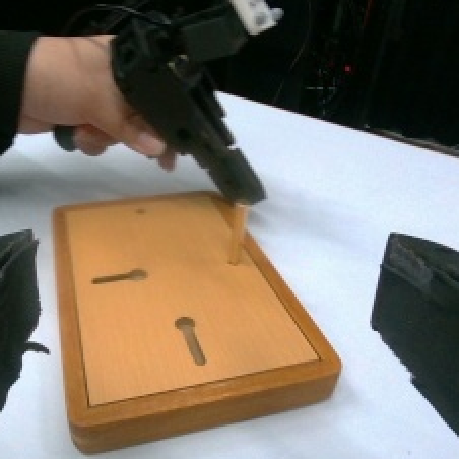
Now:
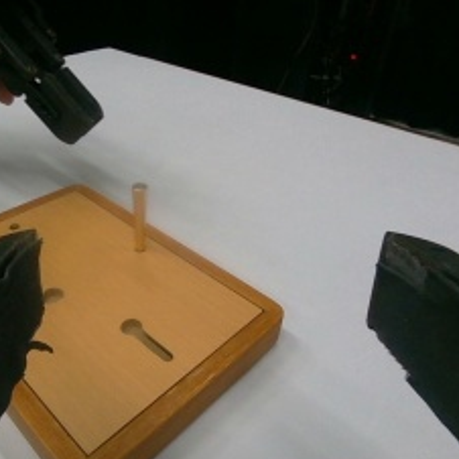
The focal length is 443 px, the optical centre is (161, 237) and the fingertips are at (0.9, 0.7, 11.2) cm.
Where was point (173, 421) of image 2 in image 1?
[174, 416]
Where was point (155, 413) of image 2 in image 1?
[160, 401]
